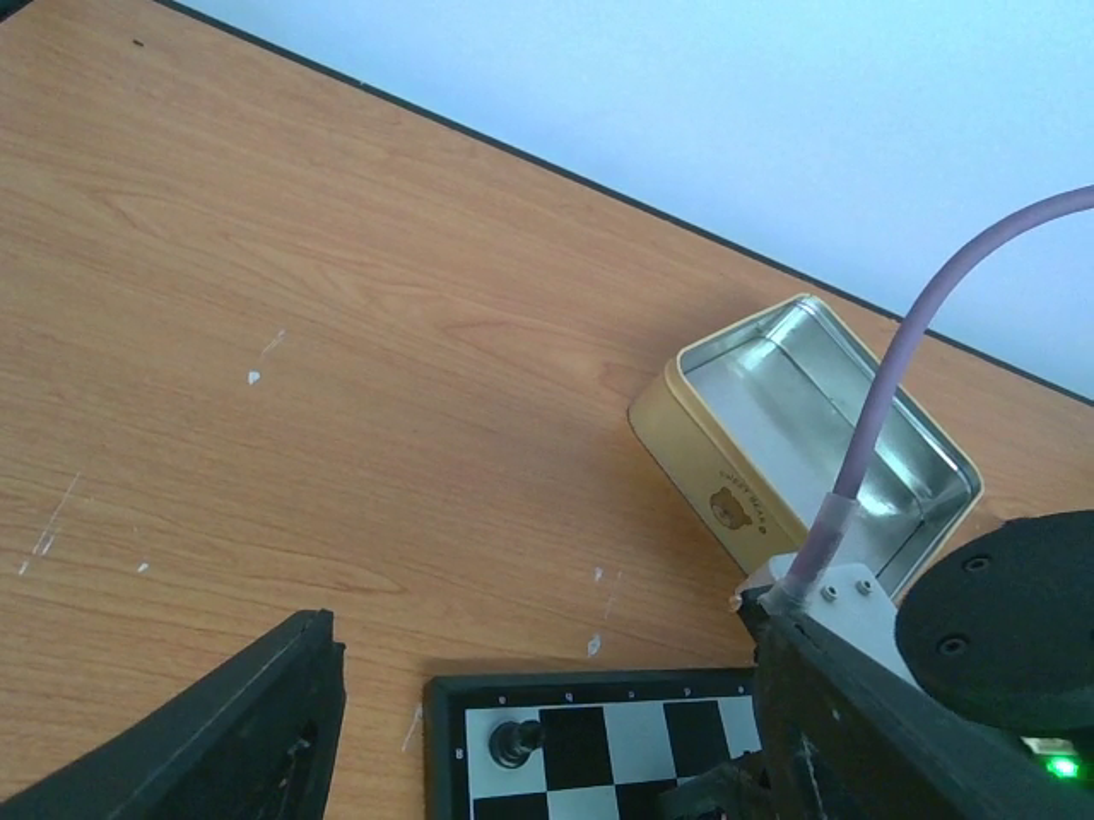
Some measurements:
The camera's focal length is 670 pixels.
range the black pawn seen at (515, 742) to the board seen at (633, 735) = 6.0 centimetres
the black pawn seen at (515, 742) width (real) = 2.1 centimetres
